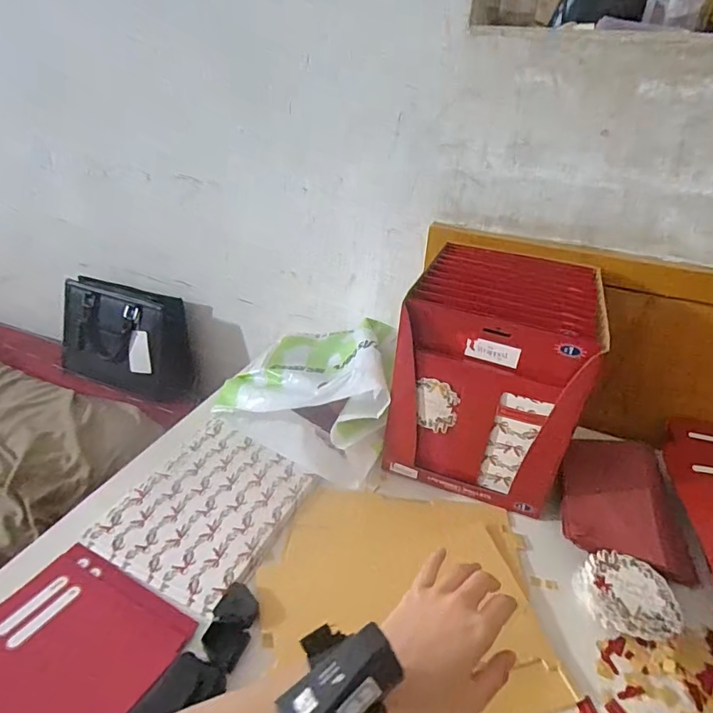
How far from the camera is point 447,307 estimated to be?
1.727ft

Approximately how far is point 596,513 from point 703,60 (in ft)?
1.70

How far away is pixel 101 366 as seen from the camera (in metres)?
1.03

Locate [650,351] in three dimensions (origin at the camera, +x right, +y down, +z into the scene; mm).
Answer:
(412, -7, 678)

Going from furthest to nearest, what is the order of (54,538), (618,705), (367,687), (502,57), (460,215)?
(460,215), (502,57), (54,538), (618,705), (367,687)

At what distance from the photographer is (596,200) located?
2.087 ft

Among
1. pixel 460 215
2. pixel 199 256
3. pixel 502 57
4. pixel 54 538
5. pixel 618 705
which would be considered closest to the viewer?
pixel 618 705

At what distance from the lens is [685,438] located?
0.64m

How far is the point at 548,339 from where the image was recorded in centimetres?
49.0

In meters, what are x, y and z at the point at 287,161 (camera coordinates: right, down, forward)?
(-0.111, -0.316, 0.782)

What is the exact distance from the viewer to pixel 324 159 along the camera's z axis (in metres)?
0.76

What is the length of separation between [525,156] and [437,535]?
19.66 inches

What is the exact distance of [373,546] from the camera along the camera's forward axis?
1.776 feet

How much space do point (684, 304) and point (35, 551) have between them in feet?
2.76

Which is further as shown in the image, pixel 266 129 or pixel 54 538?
pixel 266 129

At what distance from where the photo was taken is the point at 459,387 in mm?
537

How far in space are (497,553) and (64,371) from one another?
0.97 m

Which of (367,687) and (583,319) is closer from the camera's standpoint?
(367,687)

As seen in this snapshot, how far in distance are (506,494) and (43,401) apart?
83.9 cm

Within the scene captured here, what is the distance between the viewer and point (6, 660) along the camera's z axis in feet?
1.41

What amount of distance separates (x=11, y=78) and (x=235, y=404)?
3.259 ft

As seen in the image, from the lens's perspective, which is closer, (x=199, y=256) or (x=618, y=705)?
(x=618, y=705)

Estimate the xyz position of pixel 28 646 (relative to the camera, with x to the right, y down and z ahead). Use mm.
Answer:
(-300, 265, 441)
